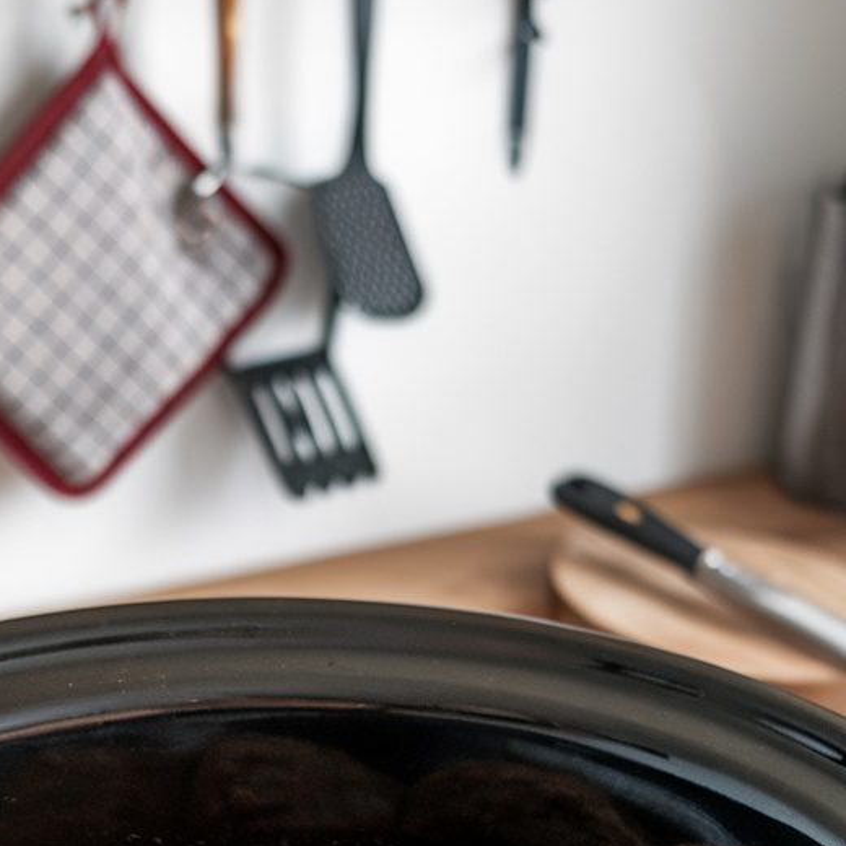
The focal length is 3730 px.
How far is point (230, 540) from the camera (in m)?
3.109
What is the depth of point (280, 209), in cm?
299.1
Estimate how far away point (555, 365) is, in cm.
324.2
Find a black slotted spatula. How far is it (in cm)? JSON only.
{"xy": [358, 189], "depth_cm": 297.1}
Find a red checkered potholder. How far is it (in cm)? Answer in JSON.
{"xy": [82, 282], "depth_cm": 287.2}
